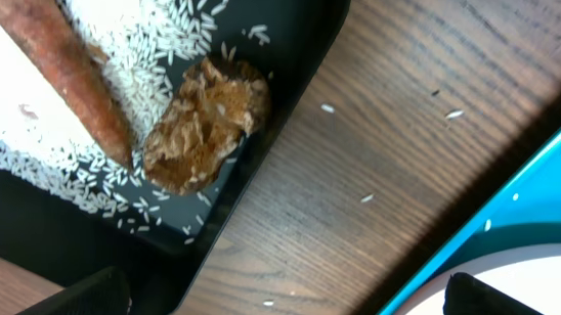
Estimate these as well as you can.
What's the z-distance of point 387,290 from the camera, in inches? 7.4 in
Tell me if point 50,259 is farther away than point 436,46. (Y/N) Y
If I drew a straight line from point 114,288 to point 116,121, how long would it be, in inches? 3.5 in
